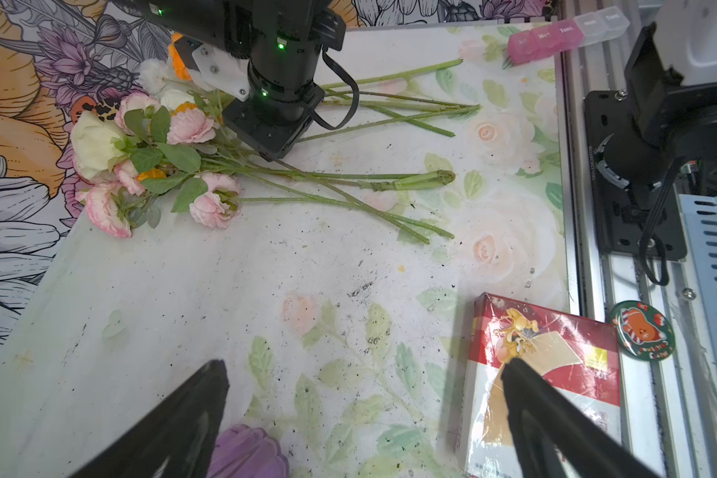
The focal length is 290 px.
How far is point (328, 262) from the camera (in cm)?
35.1
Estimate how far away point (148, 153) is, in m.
0.375
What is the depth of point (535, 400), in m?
0.081
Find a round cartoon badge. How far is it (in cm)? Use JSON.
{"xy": [642, 324], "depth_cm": 26.3}
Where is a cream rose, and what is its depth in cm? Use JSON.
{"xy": [95, 134], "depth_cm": 36.4}
